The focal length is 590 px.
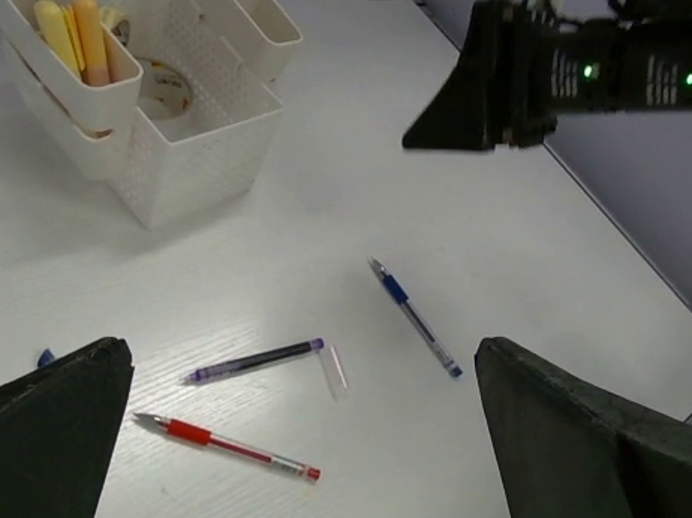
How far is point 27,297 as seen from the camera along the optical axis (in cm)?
40.6

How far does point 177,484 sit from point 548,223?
54.6 centimetres

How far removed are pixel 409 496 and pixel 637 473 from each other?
0.396m

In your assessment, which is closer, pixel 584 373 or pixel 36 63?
pixel 36 63

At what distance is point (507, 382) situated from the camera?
0.128 metres

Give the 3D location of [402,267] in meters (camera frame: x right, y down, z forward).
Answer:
(0.055, 0.009, 0.583)

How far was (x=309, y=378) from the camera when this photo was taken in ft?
1.524

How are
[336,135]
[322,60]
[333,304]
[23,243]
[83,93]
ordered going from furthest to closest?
1. [322,60]
2. [336,135]
3. [333,304]
4. [23,243]
5. [83,93]

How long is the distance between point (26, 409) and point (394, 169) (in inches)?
23.53

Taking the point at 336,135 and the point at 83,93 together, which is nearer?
the point at 83,93

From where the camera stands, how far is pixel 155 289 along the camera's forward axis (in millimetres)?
452

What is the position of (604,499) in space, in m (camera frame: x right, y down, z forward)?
(0.037, 0.034, 0.083)

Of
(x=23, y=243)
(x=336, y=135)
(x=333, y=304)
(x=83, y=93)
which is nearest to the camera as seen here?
(x=83, y=93)

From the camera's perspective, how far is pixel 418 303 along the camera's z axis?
56.2 centimetres

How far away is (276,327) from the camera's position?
480mm

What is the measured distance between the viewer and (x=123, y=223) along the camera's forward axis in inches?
18.74

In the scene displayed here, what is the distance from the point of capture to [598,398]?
3.88 inches

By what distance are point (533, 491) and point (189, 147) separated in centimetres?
37.0

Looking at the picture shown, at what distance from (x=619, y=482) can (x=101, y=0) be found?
571 mm

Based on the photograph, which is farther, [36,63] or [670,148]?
[670,148]

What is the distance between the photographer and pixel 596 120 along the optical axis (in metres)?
0.847

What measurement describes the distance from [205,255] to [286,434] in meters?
0.166

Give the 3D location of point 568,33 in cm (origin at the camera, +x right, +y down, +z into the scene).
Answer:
(14.2, -14.4, 38.4)
